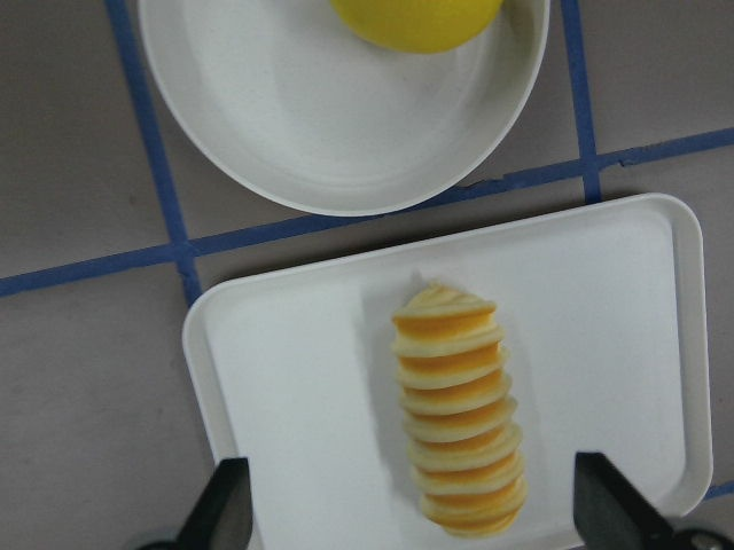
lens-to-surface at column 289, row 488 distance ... 0.33 m.
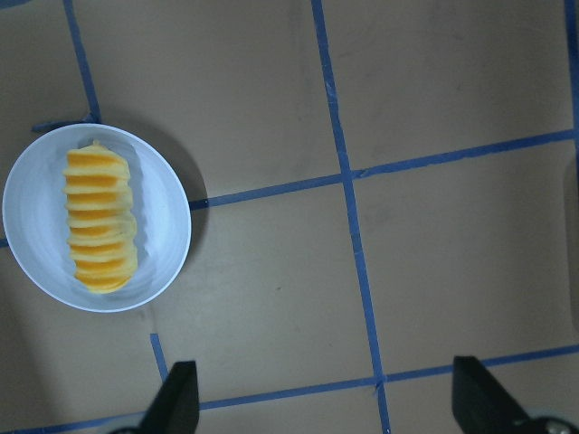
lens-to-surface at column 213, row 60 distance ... 0.42 m.
